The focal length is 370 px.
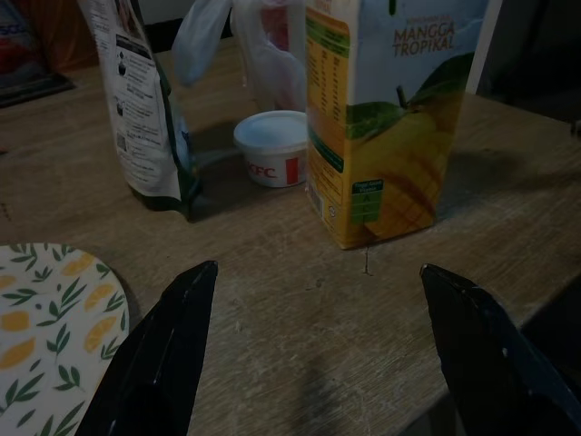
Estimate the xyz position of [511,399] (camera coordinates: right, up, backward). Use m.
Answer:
(0.039, -0.033, -0.067)

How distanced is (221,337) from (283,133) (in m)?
0.178

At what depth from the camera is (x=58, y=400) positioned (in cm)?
19.0

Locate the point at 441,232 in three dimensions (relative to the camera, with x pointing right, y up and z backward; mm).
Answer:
(108, -10, -271)

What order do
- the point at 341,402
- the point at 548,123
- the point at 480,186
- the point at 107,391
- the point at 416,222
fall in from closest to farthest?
1. the point at 107,391
2. the point at 341,402
3. the point at 416,222
4. the point at 480,186
5. the point at 548,123

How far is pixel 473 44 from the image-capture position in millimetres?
190

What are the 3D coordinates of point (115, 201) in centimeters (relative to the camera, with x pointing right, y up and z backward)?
(-16.0, 1.5, -33.1)

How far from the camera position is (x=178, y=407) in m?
0.073

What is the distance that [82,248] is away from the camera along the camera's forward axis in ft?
0.930

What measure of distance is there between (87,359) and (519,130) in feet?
1.424

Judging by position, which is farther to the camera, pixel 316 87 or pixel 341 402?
pixel 316 87

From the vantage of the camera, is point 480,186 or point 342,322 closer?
point 342,322

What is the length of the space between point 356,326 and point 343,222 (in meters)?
0.067

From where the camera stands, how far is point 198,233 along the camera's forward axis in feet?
0.945

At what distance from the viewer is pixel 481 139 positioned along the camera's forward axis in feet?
1.244

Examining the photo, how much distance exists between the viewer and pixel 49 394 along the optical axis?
19.3cm

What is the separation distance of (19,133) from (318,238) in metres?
0.428

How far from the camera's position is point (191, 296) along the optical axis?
0.088 meters

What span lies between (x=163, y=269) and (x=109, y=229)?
0.246ft

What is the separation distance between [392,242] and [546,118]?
0.921 feet

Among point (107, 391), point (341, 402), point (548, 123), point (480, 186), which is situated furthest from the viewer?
point (548, 123)

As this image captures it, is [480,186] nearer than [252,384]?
No

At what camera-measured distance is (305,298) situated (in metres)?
0.232
